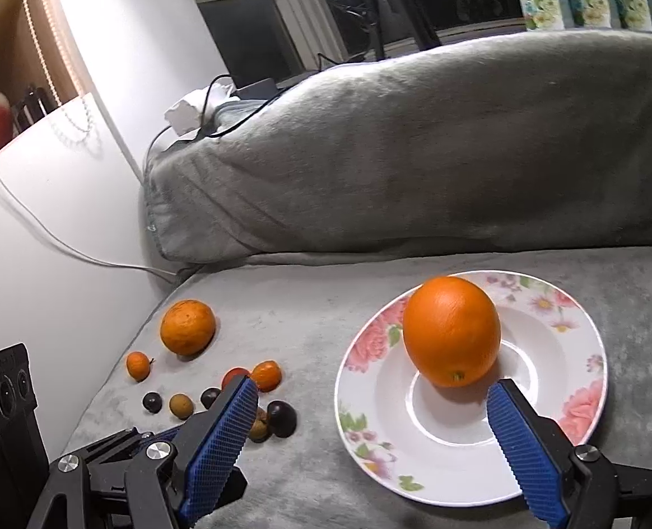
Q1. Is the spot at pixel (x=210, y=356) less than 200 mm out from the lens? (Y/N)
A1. N.

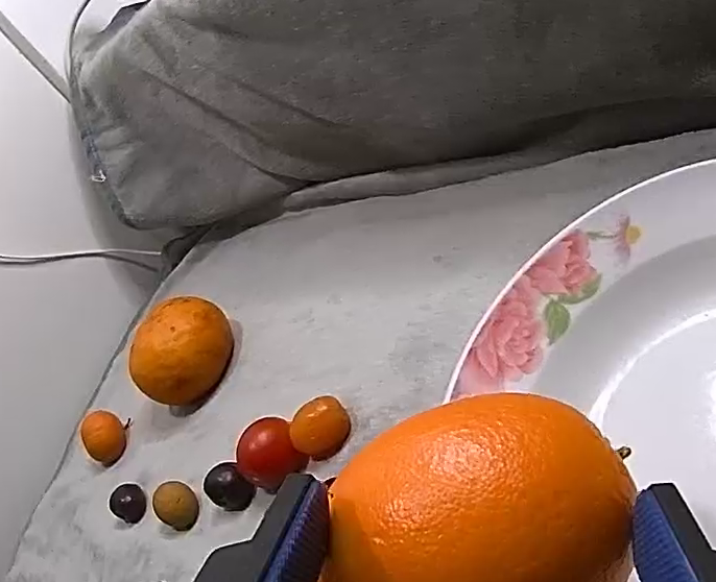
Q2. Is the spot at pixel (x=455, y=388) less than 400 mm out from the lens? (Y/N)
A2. Y.

